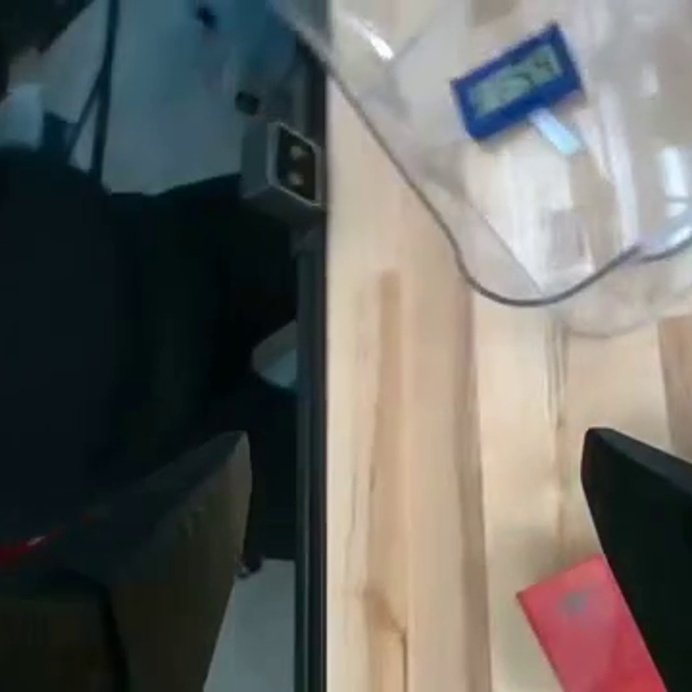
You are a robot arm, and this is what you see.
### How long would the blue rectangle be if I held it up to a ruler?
62 mm.

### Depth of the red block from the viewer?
244 mm.

